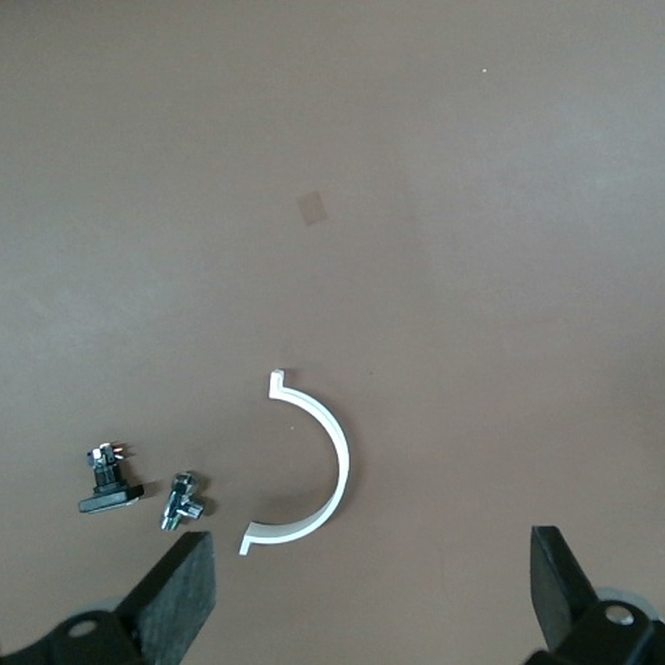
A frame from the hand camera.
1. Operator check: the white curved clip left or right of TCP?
left
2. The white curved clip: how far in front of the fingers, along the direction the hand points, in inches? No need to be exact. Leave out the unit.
15
